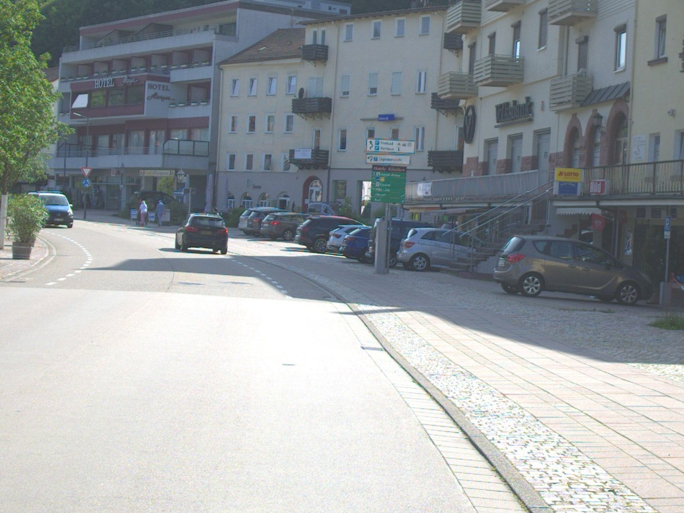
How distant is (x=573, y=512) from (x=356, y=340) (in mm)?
13817

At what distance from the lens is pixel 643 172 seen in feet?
138

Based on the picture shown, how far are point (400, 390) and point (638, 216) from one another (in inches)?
1292

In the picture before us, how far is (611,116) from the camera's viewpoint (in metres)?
51.8

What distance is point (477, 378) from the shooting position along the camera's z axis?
1702 centimetres

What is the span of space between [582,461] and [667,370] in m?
8.28

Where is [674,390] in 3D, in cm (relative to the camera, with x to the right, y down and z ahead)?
(349, 139, 1580)

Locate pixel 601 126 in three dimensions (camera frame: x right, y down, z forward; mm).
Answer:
(9298, -4645, 53988)

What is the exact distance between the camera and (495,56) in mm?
69270

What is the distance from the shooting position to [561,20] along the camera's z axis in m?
56.6

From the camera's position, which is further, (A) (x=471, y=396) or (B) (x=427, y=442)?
(A) (x=471, y=396)

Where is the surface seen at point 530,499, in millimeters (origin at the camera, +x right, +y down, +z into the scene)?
(1116, 1427, 8904)

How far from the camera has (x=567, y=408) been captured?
13.8 m

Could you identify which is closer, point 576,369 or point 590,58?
point 576,369

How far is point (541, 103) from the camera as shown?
6132cm

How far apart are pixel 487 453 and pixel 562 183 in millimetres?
41311

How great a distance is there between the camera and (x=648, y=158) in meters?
48.8

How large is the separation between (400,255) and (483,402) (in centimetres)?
3450

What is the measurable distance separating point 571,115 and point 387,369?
135ft

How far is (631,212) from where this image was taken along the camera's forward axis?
46851 mm

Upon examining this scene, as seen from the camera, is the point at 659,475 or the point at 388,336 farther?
the point at 388,336

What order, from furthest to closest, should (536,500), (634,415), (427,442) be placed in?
(634,415)
(427,442)
(536,500)

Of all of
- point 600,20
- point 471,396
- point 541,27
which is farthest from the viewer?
point 541,27
